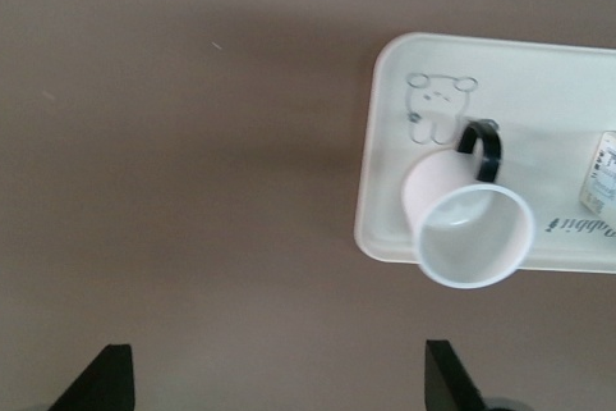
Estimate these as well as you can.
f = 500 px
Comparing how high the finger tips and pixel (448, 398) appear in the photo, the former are higher.
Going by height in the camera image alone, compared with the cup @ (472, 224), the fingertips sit lower.
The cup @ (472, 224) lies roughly 35.2 centimeters from the fingertips.
